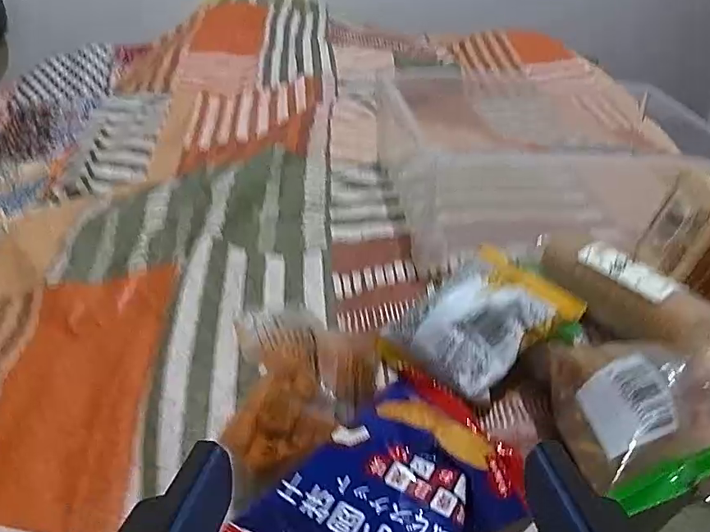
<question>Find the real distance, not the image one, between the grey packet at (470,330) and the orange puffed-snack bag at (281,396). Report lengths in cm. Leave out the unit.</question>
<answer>8.5</answer>
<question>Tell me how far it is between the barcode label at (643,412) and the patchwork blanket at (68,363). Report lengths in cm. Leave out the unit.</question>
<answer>29.4</answer>
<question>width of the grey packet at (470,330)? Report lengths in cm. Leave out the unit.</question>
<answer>4.8</answer>
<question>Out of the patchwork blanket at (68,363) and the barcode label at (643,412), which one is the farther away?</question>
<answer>patchwork blanket</answer>
